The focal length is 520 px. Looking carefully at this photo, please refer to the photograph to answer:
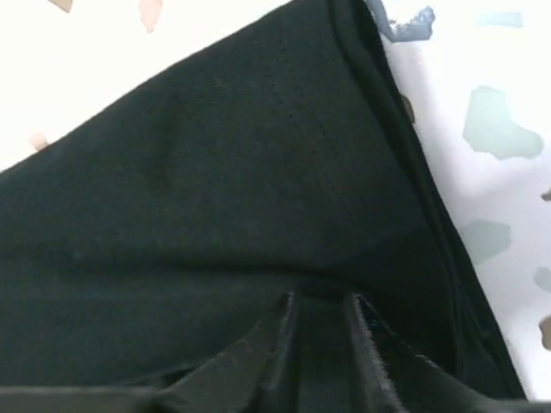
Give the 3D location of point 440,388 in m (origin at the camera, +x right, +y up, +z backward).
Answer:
(0.025, -0.028, -0.075)

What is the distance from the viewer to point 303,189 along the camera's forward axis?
15.2cm

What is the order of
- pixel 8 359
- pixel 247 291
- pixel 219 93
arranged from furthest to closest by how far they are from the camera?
pixel 8 359, pixel 247 291, pixel 219 93

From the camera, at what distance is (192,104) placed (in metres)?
0.16

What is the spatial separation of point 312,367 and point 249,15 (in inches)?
4.44

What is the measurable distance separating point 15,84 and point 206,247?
0.277 ft

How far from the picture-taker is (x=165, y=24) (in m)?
0.15

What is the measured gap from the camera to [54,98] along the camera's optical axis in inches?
7.01

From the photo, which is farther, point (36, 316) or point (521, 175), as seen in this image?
point (36, 316)

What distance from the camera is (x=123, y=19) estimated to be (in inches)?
6.18

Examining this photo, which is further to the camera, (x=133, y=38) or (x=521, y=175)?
(x=133, y=38)

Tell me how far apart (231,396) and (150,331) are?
0.13 metres

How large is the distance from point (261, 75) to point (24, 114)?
0.300 feet

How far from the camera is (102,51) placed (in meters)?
0.16

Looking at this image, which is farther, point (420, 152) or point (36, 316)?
point (36, 316)

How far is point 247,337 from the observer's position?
106 millimetres

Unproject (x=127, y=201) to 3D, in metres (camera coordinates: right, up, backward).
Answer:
(-0.049, 0.001, -0.178)

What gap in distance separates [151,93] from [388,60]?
2.80 inches

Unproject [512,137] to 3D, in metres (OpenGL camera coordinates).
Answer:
(0.058, 0.017, -0.123)

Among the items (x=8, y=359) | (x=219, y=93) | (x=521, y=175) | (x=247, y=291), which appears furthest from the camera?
(x=8, y=359)

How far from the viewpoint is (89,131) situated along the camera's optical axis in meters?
0.17

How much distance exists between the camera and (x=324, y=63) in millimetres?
136
